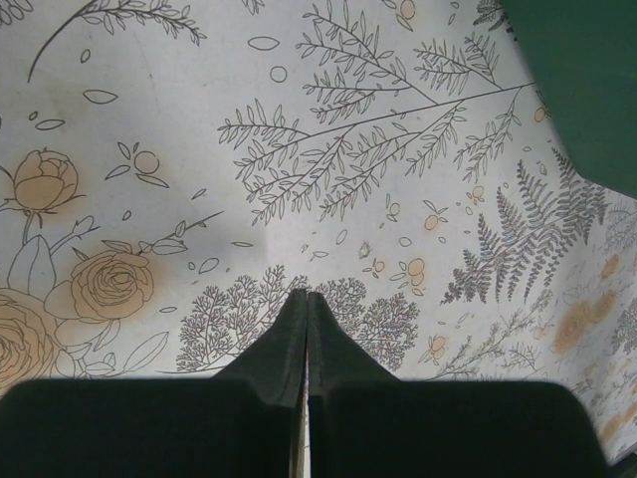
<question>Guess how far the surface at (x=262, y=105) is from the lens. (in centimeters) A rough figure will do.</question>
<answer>15</answer>
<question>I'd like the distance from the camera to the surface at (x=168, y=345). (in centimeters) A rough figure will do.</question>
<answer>16</answer>
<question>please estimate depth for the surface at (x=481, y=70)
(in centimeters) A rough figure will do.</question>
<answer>20</answer>
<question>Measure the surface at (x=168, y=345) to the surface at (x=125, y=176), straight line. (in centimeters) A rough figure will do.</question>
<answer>7</answer>
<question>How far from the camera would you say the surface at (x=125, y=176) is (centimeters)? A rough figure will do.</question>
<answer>14</answer>
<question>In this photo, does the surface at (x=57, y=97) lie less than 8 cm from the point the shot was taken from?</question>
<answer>No</answer>
